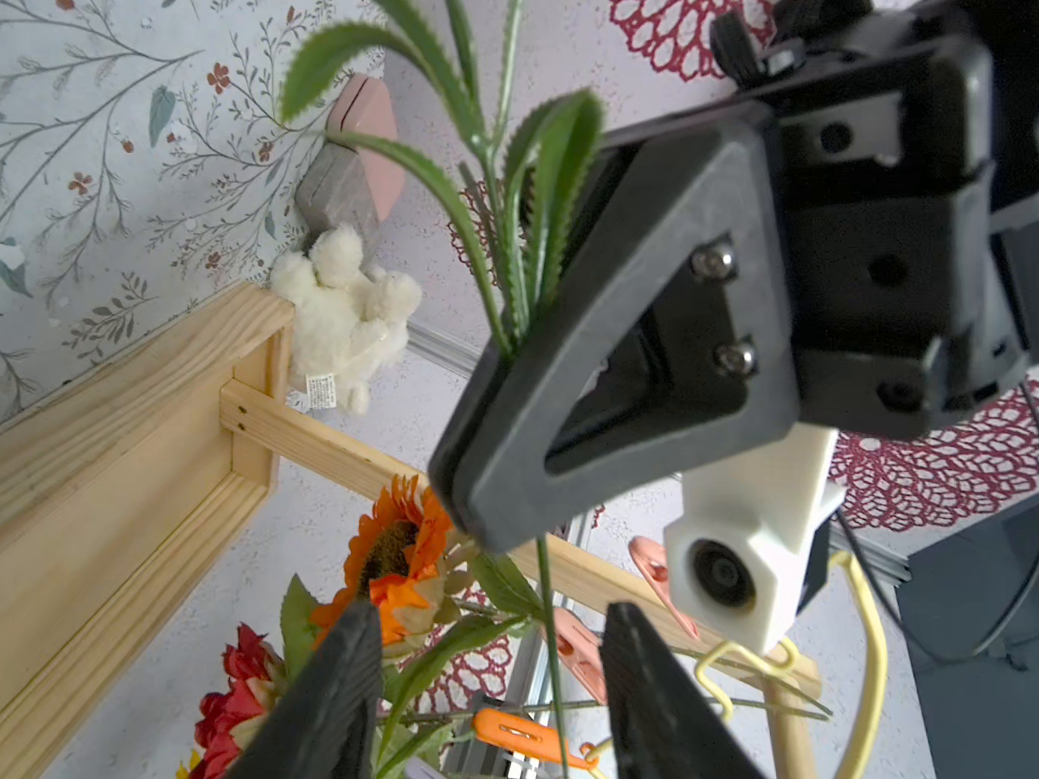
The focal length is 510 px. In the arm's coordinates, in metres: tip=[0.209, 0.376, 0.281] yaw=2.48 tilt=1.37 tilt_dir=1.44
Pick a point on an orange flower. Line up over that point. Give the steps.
Orange flower: pixel (400, 552)
Where the gripper would land: left of the image
Offset right in the image ≈ -0.044 m, ignoring height (the point only appears right of the landing spot because of the viewpoint)
Offset up in the image ≈ -0.157 m
Image right, in the arm's axes = (cos(yaw), sin(yaw)) = (cos(2.48), sin(2.48)) = (-0.789, 0.614)
Image up, in the arm's axes = (-sin(yaw), cos(yaw)) = (-0.614, -0.789)
Move = offset right × image right + offset up × image up = -0.044 × (-0.789, 0.614) + (-0.157) × (-0.614, -0.789) = (0.131, 0.097) m
Goal = tip + move = (0.209, 0.376) + (0.131, 0.097) = (0.340, 0.473) m
Length of the move = √(0.131² + 0.097²) = 0.163 m
Lined up already (within 0.02 m)? 0.163 ≥ 0.02, so no
